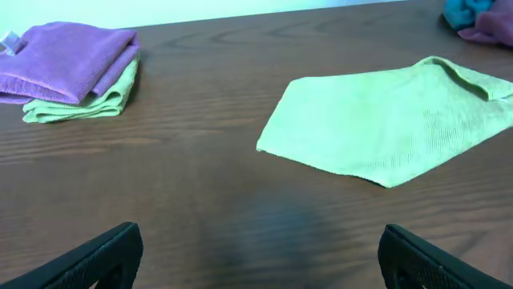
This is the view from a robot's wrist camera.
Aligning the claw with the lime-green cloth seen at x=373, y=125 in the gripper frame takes 0.143 m to the right and 0.048 m down.
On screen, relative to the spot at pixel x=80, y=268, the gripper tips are higher.
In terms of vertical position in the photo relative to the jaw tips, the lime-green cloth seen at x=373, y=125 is further up.
